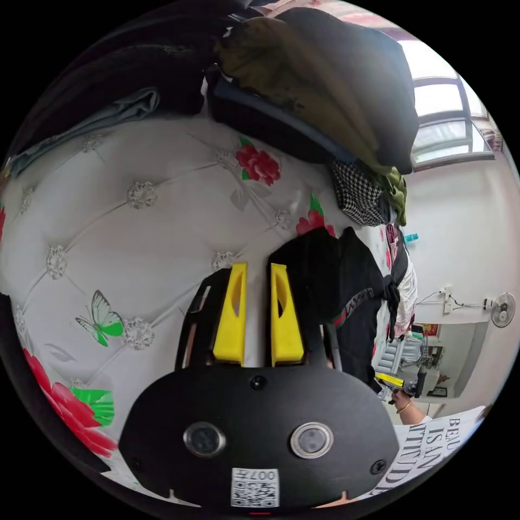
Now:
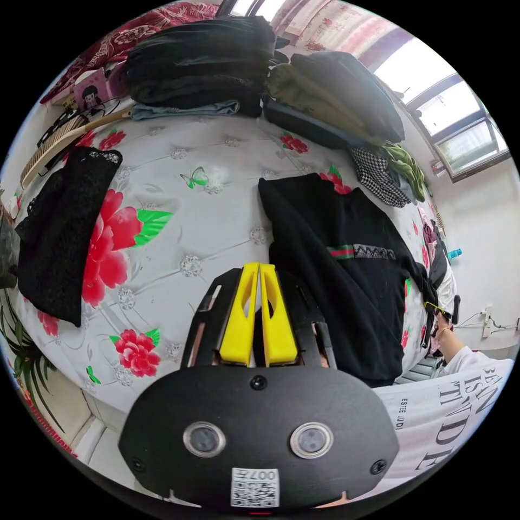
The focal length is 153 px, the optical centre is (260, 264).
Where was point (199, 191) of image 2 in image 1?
[121, 348]
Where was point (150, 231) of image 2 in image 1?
[103, 411]
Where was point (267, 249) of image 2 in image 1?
hidden
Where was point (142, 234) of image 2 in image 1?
[99, 415]
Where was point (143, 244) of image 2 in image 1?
[108, 423]
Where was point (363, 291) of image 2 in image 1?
[341, 352]
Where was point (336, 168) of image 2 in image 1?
[316, 198]
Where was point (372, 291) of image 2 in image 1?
[349, 343]
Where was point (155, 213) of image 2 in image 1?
[91, 391]
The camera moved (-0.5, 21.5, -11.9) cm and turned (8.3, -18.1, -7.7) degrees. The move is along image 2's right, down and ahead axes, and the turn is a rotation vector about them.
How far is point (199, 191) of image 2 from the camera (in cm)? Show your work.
Match in image 1: (121, 348)
Lens distortion: too large to triangulate
Depth ≈ 24.5 cm
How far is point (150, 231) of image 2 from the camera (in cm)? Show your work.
Match in image 1: (103, 411)
Lens distortion: too large to triangulate
Depth ≈ 20.9 cm
